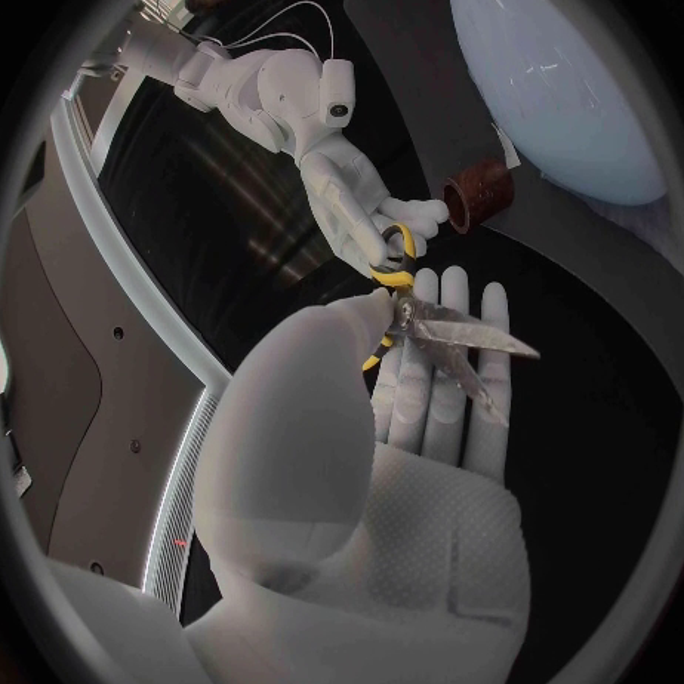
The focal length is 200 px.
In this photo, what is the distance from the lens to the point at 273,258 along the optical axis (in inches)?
45.86

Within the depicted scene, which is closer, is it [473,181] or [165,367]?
[473,181]

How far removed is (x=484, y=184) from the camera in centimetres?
23.0

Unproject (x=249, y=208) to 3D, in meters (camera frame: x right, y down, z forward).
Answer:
(-0.541, -0.630, 1.004)

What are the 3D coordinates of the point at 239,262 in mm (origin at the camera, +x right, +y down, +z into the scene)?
(-661, -410, 1153)

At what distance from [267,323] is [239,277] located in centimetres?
32.5

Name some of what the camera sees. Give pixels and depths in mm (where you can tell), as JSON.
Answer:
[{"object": "blades", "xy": [467, 339]}, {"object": "short brown tube", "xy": [478, 197], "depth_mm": 239}]

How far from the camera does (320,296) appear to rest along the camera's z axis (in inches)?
50.32

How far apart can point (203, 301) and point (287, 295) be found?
0.632m

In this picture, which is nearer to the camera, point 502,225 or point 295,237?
point 502,225

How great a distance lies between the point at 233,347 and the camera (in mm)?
1449

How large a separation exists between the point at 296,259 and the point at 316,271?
0.437ft

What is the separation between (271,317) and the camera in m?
1.347

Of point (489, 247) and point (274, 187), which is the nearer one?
point (489, 247)

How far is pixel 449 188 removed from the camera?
28.5cm

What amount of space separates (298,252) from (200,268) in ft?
2.218

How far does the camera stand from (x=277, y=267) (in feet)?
3.913

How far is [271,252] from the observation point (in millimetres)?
1146
